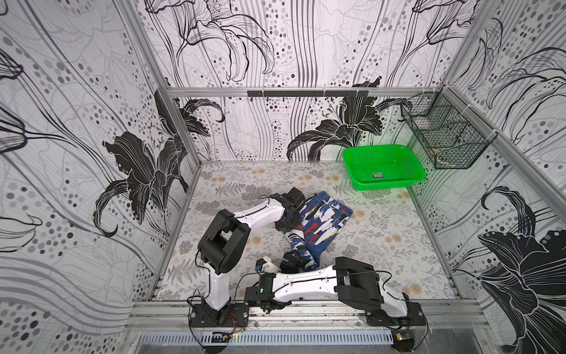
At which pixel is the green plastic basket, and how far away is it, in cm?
(370, 167), 120.2 cm
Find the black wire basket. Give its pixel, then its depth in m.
(447, 130), 0.905 m
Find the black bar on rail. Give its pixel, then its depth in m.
(258, 93), 0.931 m
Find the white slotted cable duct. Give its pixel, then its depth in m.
(376, 335), 0.718 m
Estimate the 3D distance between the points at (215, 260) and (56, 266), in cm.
39.4
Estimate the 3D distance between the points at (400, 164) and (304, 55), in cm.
77.5
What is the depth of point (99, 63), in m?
0.622
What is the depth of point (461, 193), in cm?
85.8
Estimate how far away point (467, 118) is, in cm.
78.6
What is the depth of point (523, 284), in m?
0.624
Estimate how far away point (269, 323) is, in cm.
74.1
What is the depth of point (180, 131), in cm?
107.7
